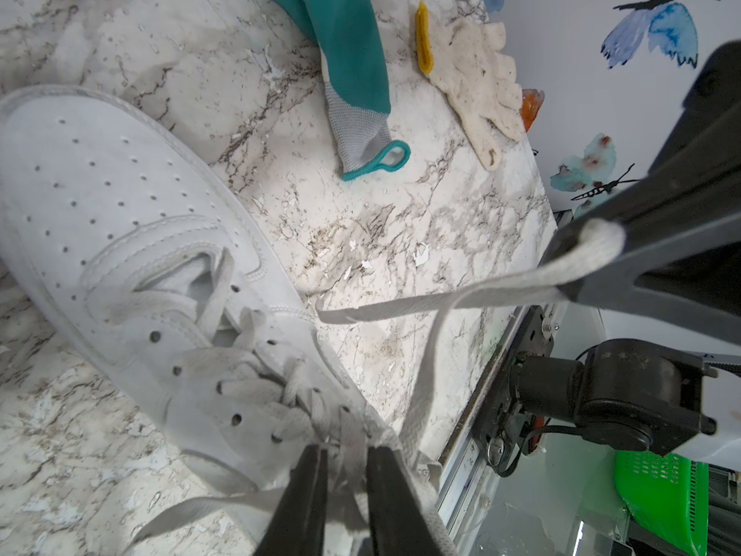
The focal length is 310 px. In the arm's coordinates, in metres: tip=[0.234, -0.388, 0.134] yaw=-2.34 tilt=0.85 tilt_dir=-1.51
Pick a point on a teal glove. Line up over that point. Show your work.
Teal glove: pixel (337, 24)
Where the gripper would land: (346, 459)
Offset right in the image ≈ 0.049 m, ignoring height (the point only appears left of the landing spot because of the viewpoint)
Offset up in the image ≈ 0.226 m
Image right, in the arm's axes = (cos(yaw), sin(yaw)) = (cos(-2.34), sin(-2.34)) = (-0.696, -0.718)
Image up, in the arm's axes = (-sin(yaw), cos(yaw)) = (0.718, -0.696)
Move = offset right × image right + offset up × image up = 0.049 × (-0.696, -0.718) + 0.226 × (0.718, -0.696) = (0.128, -0.192) m
Target = tip + move = (0.234, -0.388) + (0.128, -0.192) = (0.362, -0.580) m
Length of the move = √(0.128² + (-0.192)²) = 0.231 m
Lined up before the move (within 0.02 m)? 0.231 ≥ 0.02, so no
